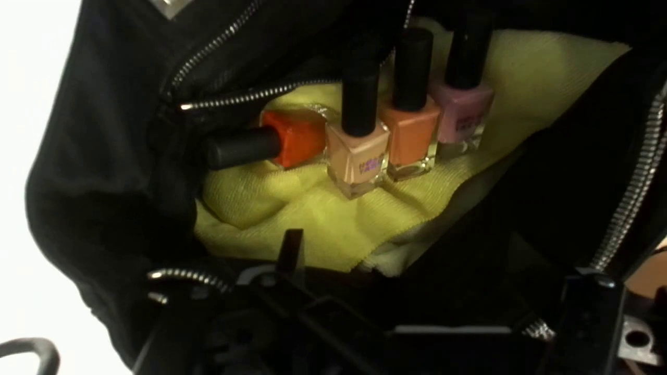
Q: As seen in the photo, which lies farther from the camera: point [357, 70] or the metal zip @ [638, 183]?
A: Point [357, 70].
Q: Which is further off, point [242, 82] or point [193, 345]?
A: Point [242, 82].
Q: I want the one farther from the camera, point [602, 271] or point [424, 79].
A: Point [424, 79].
